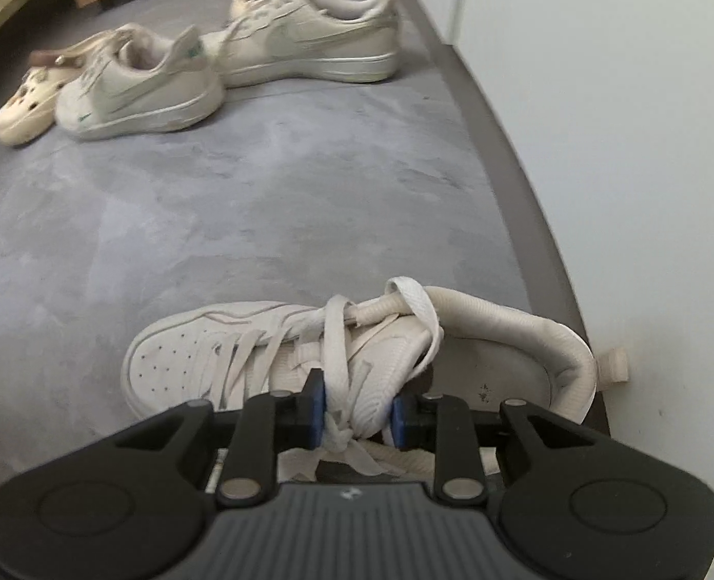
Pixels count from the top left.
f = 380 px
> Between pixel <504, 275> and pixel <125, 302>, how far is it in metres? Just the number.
0.315
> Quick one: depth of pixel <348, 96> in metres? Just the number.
0.375
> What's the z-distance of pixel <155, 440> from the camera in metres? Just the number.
0.073
